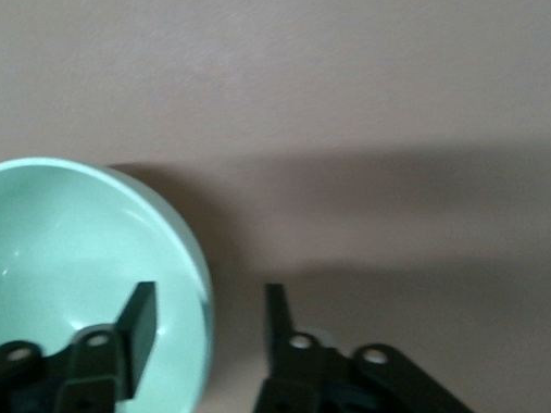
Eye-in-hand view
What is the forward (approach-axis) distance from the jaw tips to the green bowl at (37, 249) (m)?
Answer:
0.05
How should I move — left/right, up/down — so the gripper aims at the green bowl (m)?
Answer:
left 0.09, then up 0.01
